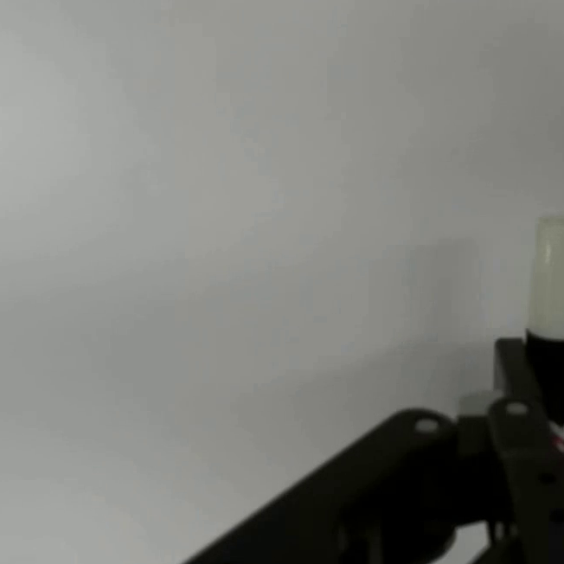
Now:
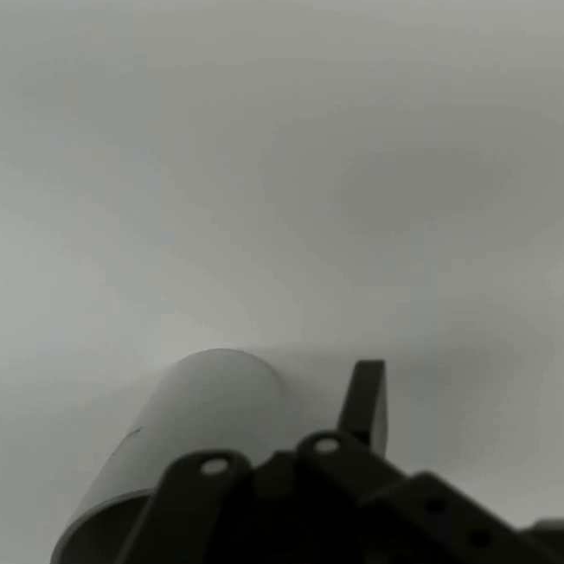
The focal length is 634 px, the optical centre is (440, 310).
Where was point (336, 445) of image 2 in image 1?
on the gripper
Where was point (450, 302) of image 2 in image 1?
out of view
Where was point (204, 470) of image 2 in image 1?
on the gripper
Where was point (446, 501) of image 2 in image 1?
on the gripper
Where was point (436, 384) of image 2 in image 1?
out of view
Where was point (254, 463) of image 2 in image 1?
on the gripper
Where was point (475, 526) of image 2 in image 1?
on the gripper
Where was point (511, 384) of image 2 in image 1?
out of view
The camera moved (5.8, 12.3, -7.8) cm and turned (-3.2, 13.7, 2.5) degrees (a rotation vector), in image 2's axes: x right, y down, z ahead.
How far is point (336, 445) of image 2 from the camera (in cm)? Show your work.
Same point in image 1: it moves with the camera, so can't triangulate
Depth by eye ≈ 11.5 cm
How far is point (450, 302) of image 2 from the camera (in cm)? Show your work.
Same point in image 1: out of view, so can't triangulate
Depth by eye ≈ 35.8 cm
